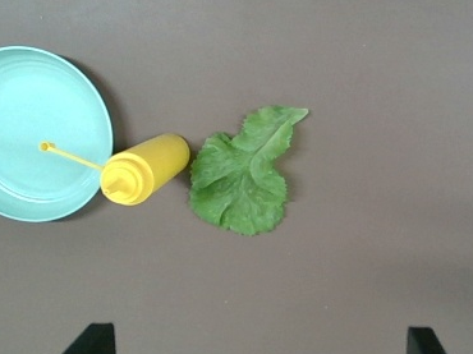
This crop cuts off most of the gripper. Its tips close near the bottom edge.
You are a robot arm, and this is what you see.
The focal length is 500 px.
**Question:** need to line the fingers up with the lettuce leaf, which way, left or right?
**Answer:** left

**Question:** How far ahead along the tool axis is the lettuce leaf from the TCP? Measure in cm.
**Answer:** approx. 40.2 centimeters

